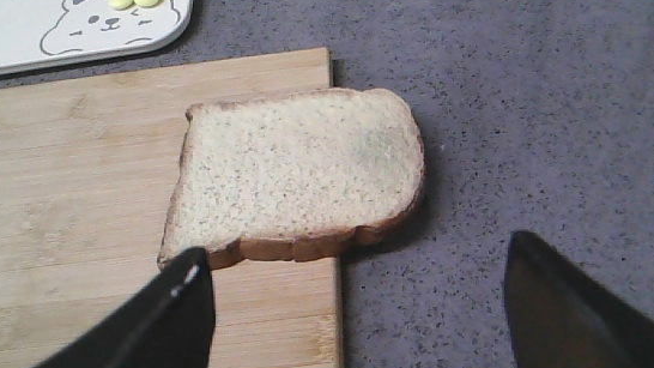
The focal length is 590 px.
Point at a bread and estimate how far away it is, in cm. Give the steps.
Location: (301, 175)
Opposite edges: (176, 186), (424, 166)
Span in the image = √((424 − 176)² + (186 − 166)²) = 249 px
True span ≈ 13.6 cm
Distance from the camera = focal length × true span / span in the image = 590 × 13.6 / 249 = 32.2 cm
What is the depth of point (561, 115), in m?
0.36
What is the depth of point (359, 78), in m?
0.41
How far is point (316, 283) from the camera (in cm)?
29.2
